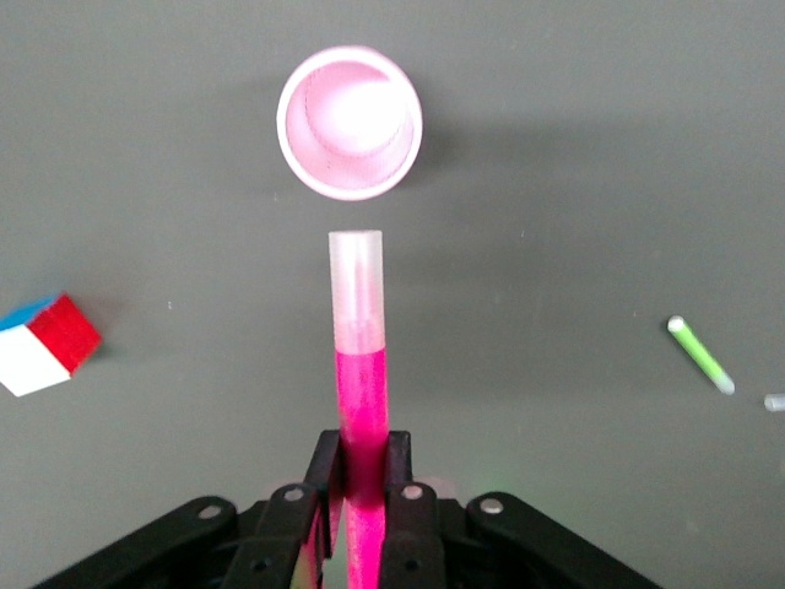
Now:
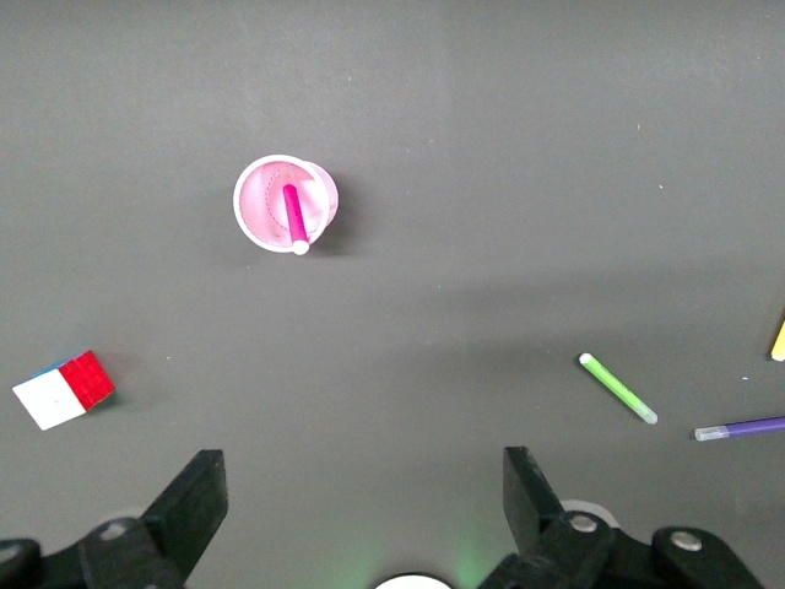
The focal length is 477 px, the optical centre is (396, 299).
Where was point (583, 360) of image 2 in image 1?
[672, 326]
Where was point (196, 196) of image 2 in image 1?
[203, 93]
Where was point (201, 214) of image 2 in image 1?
[211, 119]
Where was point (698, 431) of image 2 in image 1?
[769, 399]
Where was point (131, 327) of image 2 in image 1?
[119, 266]
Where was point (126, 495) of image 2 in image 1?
[126, 448]
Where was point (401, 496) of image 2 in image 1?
[440, 453]
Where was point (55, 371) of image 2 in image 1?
[24, 328]
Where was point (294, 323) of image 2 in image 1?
hidden
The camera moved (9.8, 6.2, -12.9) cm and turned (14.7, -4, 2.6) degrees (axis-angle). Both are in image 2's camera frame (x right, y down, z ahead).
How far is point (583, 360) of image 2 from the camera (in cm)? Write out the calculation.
Match in image 1: (672, 326)
Lens distortion: small
With the camera's turn undone = (672, 326) rotated by (-14.7, 4, -2.6) degrees = (737, 443)
Shift in x = 737 − 583 = 154 px
Pixels from centre = 737 − 396 = 341 px
Depth = (focal length × move right − pixels from centre × move ahead) ÷ shift = (477 × 9.8 − 341 × (-12.9)) ÷ 154 = (4674.6 − (-4398.9)) ÷ 154 = 9073.5 ÷ 154 = 58.9 cm
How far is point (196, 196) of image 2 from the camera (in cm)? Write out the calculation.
Match in image 1: (203, 93)
Lens distortion: small
With the camera's turn undone = (203, 93) rotated by (-14.7, 4, -2.6) degrees = (247, 237)
Shift in x = 247 − 196 = 51 px
Pixels from centre = 247 − 396 = -149 px
Depth = (focal length × move right − pixels from centre × move ahead) ÷ shift = (477 × 9.8 − (-149) × (-12.9)) ÷ 51 = (4674.6 − 1922.1) ÷ 51 = 2752.5 ÷ 51 = 54.0 cm
